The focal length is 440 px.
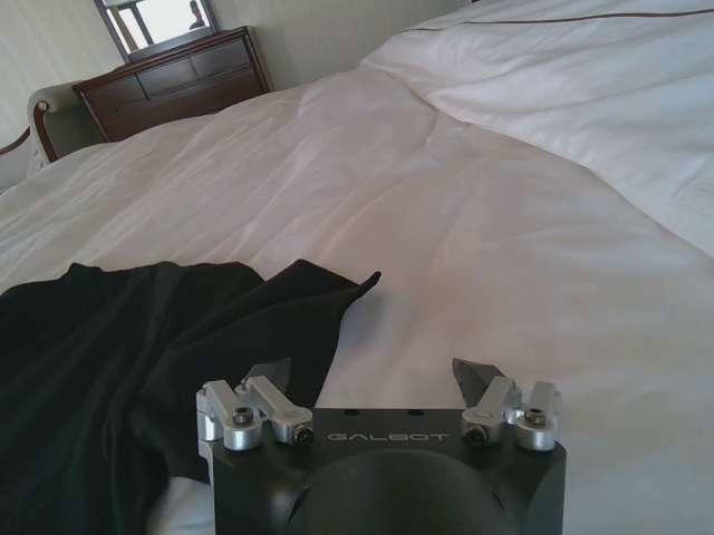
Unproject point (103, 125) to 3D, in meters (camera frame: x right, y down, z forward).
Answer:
(-1.596, -0.939, 2.783)

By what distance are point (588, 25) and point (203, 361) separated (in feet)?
1.714

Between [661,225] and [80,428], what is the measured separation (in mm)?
386

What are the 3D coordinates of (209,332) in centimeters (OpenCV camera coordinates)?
(-9.5, 4.1, 29.2)

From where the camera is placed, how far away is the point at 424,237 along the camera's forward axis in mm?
335

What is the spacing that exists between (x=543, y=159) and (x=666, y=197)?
0.157 metres

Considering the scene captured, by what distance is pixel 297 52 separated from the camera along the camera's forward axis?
310.7cm

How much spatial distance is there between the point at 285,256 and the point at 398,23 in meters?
3.219

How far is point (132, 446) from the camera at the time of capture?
0.786 ft

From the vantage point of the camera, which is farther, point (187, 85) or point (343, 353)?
point (187, 85)

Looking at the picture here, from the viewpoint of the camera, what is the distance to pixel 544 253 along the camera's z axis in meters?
0.282

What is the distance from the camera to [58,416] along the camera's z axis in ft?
0.919

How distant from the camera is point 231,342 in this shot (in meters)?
0.274

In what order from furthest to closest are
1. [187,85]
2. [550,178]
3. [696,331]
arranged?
[187,85]
[550,178]
[696,331]

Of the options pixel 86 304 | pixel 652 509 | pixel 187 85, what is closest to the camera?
pixel 652 509

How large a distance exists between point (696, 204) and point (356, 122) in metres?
0.528

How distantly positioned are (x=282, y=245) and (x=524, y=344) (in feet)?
0.798

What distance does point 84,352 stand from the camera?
32.5 centimetres

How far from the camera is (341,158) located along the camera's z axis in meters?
0.563

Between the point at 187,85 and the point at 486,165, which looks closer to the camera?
the point at 486,165

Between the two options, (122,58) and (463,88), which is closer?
(463,88)

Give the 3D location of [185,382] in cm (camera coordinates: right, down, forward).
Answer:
(-10.2, 6.9, 26.7)

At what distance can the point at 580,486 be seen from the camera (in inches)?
6.29
